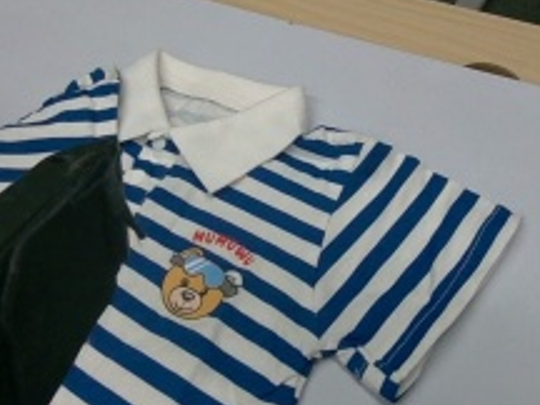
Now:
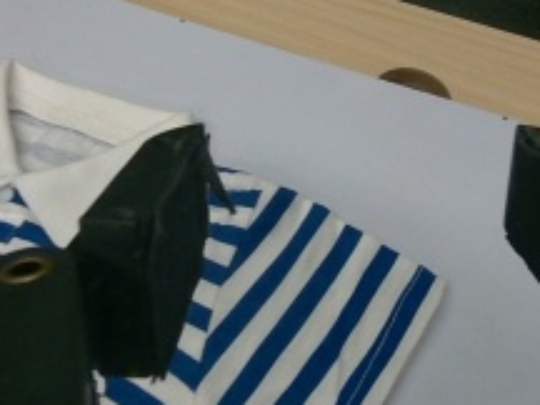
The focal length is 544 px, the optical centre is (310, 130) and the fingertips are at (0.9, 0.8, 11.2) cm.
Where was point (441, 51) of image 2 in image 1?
[513, 49]
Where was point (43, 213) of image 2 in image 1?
[192, 157]
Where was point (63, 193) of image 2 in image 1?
[205, 142]
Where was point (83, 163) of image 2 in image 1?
[219, 122]
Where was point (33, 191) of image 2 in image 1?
[183, 139]
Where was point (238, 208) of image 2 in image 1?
[344, 157]
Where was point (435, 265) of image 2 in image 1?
[512, 204]
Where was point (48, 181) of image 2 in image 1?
[194, 133]
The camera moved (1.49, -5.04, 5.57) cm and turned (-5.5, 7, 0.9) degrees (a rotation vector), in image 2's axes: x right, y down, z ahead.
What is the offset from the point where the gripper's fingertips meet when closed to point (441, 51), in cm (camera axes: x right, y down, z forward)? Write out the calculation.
Same point in image 1: (513, 49)
Lens distortion: small
Without the rotation = (513, 49) rotated by (5.5, -7, -0.9) degrees = (442, -4)
Disparity in y = -4 - 51 = -55 px
Pixels from centre = -4 - 130 = -134 px
Depth = (focal length * move down - pixels from centre * move ahead) / disparity = (544 * (-5.04) - (-134) * 5.57) / (-55) = (-2741.76 - (-746.38)) / (-55) = -1995.38 / (-55) = 36.3 cm
Right of the camera = (x - centre x) * depth / focal length = (441 - 310) * 36.3 / 544 = 8.7 cm
Down from the camera = (y - centre y) * depth / focal length = (51 - 130) * 36.3 / 544 = -5.3 cm
From the fingertips = (right, down, depth) - fingertips = (8.7, -5.3, 36.3) - (0.9, 0.8, 11.2) = (7.8, -6.1, 25.1) cm
Is that point where the fingertips would close? no
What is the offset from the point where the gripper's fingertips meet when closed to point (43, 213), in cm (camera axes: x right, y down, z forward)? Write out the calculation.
Same point in image 1: (192, 157)
Lens distortion: small
Without the rotation = (192, 157) rotated by (5.5, -7, -0.9) degrees = (120, 107)
Disparity in y = 107 - 213 = -106 px
Pixels from centre = 107 - 130 = -23 px
Depth = (focal length * move down - pixels from centre * move ahead) / disparity = (544 * (-5.04) - (-23) * 5.57) / (-106) = (-2741.76 - (-128.11)) / (-106) = -2613.65 / (-106) = 24.7 cm
Right of the camera = (x - centre x) * depth / focal length = (43 - 310) * 24.7 / 544 = -12.1 cm
Down from the camera = (y - centre y) * depth / focal length = (213 - 130) * 24.7 / 544 = 3.8 cm
From the fingertips = (right, down, depth) - fingertips = (-12.1, 3.8, 24.7) - (0.9, 0.8, 11.2) = (-13.0, 3.0, 13.5) cm
Is that point where the fingertips would close? no
